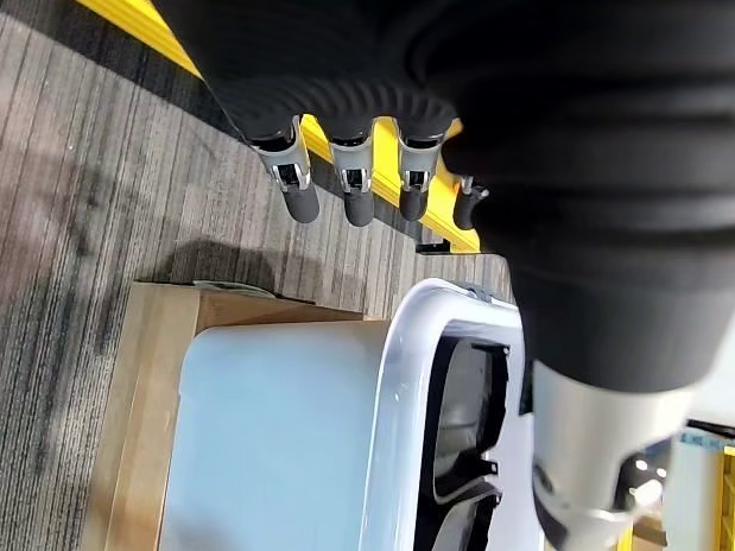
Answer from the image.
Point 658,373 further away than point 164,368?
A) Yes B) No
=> B)
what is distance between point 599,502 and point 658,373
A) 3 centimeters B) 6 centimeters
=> A)
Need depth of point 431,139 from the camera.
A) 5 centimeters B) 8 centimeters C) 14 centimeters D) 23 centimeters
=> C)
